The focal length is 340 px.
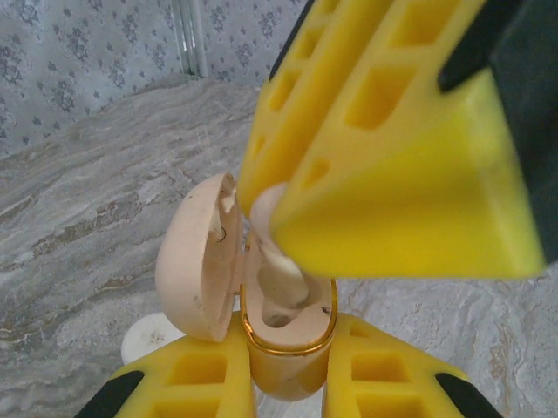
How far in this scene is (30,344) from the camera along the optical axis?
10.40 inches

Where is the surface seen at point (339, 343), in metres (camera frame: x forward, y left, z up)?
(0.074, -0.014, -0.029)

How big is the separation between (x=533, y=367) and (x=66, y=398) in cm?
34.4

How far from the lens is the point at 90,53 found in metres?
0.563

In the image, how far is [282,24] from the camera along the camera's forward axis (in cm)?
64.8

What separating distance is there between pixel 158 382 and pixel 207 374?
0.012 m

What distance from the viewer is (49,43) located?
500 mm

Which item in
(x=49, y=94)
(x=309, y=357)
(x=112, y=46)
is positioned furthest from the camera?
(x=112, y=46)

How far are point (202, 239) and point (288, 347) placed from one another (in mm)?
28

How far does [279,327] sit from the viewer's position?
0.072 metres

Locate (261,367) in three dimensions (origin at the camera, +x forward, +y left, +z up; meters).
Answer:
(0.074, 0.003, -0.034)

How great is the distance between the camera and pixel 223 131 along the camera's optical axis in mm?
528

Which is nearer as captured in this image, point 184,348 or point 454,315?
point 184,348

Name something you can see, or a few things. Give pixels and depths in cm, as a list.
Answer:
- charging case (289,322): 7.4 cm

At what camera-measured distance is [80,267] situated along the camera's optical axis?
32.2 centimetres

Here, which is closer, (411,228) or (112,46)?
(411,228)

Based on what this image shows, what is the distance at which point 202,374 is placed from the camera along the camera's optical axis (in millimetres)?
72

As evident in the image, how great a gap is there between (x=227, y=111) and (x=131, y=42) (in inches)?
9.52
